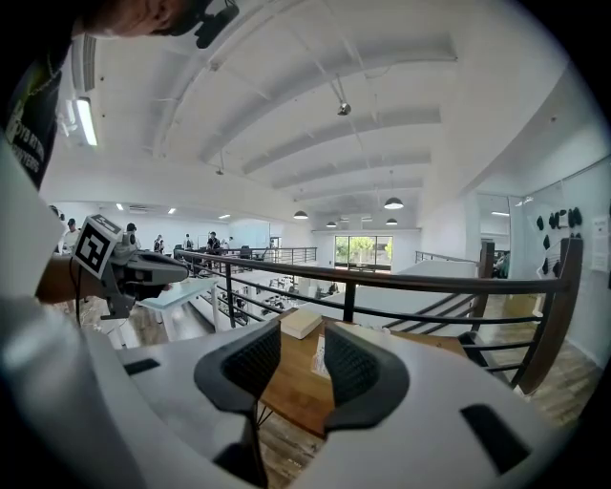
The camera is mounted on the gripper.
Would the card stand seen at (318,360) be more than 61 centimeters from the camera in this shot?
No.

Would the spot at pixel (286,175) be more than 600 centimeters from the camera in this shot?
No.

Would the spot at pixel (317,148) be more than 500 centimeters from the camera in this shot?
No.

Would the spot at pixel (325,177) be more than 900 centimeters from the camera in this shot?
No.

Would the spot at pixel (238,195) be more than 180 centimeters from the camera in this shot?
Yes.

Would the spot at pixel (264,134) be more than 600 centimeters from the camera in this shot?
No.

